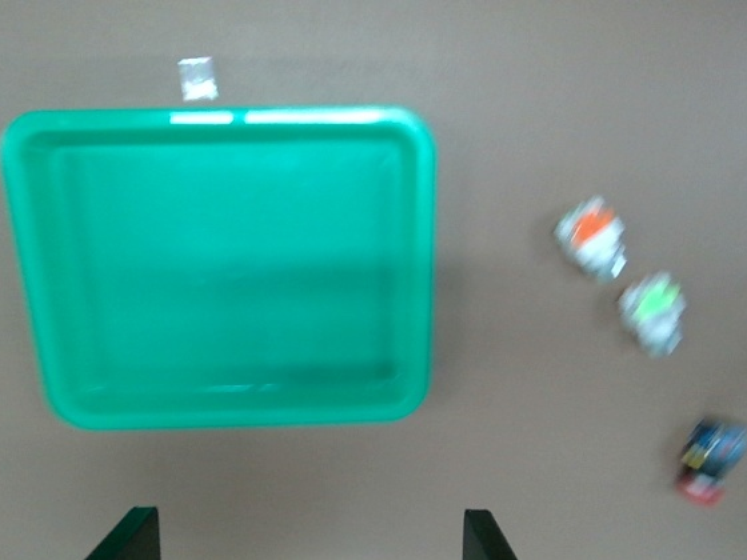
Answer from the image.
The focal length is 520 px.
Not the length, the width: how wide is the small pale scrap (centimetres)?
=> 2.7 centimeters
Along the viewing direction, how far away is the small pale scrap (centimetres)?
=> 40.4 centimeters
